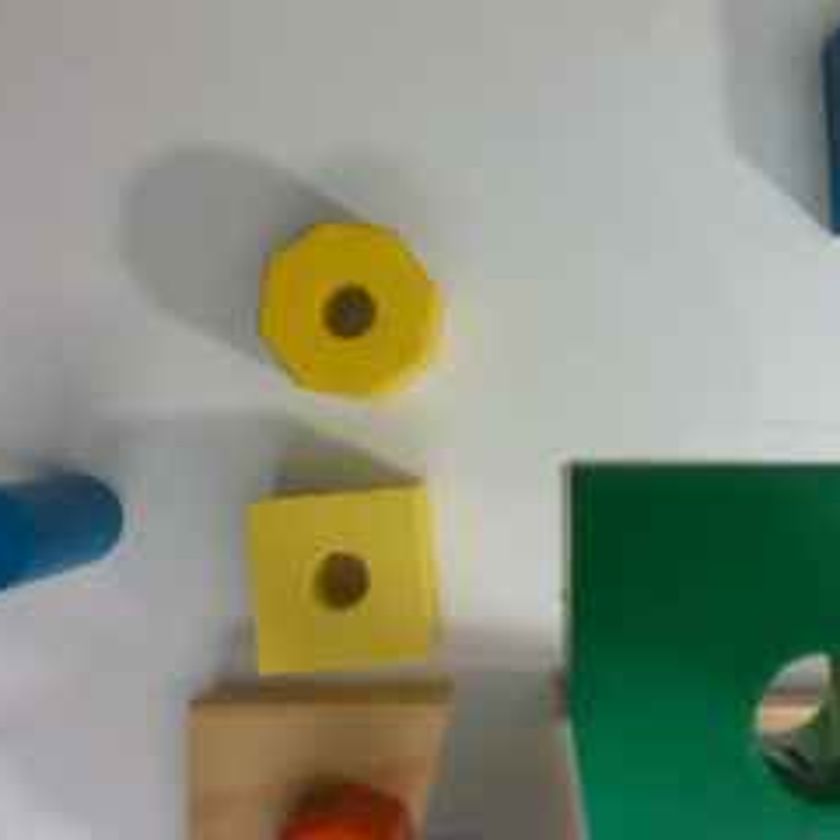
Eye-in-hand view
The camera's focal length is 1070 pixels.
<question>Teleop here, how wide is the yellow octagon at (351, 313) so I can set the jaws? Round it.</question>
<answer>5 centimetres</answer>
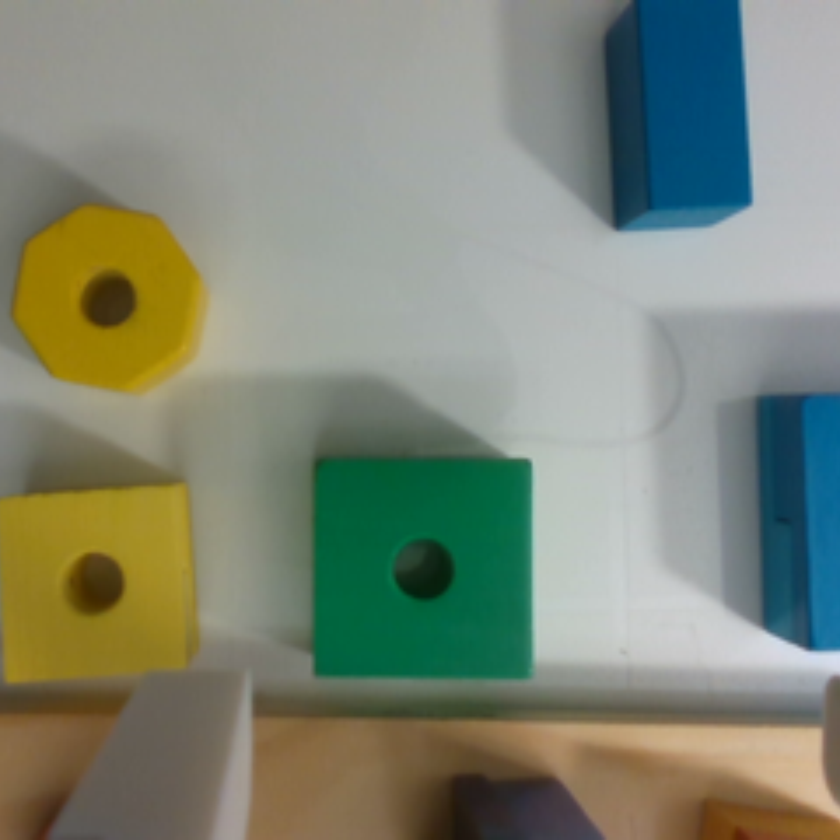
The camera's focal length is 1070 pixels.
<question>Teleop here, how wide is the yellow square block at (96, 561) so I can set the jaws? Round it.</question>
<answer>5 centimetres</answer>
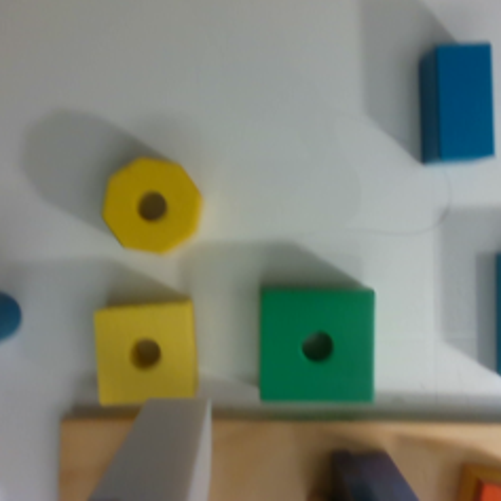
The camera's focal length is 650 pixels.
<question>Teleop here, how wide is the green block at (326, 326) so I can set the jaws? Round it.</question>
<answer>6 centimetres</answer>
